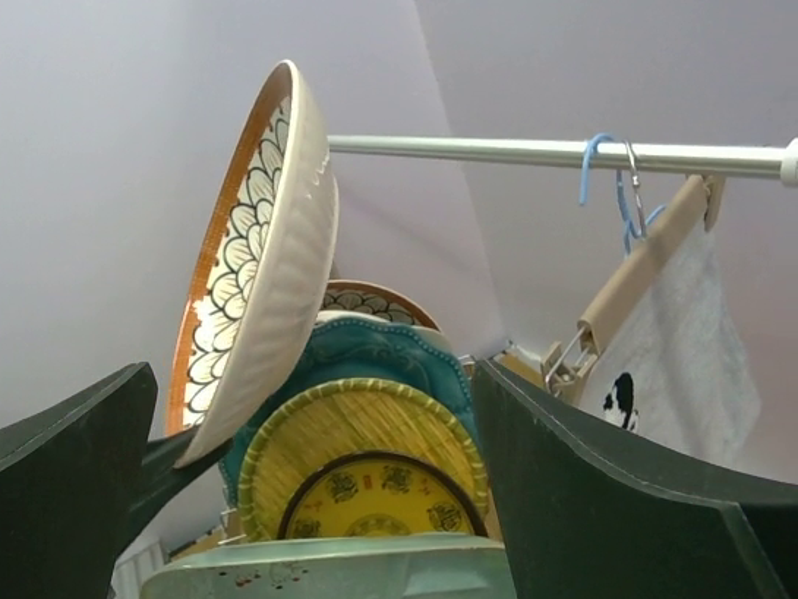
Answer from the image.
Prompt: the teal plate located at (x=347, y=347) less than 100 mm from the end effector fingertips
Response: No

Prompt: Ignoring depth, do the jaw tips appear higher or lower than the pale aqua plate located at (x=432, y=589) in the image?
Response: Higher

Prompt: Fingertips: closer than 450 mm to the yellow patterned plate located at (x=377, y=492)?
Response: Yes

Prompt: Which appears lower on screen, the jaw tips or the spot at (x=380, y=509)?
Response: The spot at (x=380, y=509)

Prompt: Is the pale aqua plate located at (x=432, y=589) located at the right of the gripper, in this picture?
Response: Yes

